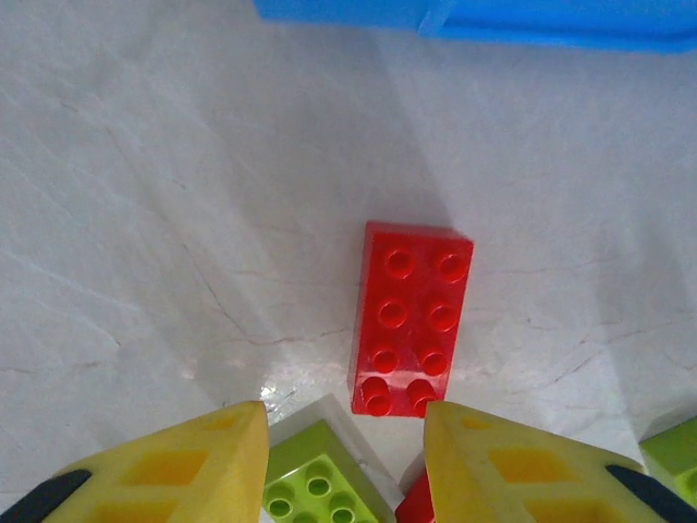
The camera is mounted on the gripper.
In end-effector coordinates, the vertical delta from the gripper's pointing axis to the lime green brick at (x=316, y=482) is 0.06 metres down.
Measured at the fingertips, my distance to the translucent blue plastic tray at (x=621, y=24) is 0.11 metres.
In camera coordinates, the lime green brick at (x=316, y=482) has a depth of 0.15 metres.
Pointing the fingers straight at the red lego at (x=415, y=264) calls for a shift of 0.02 metres right and 0.02 metres up.
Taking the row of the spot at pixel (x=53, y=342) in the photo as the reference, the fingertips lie below it.
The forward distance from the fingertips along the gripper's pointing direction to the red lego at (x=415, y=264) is 0.05 metres.
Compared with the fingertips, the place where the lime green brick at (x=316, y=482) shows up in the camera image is lower.
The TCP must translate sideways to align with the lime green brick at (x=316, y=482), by 0.01 metres left.
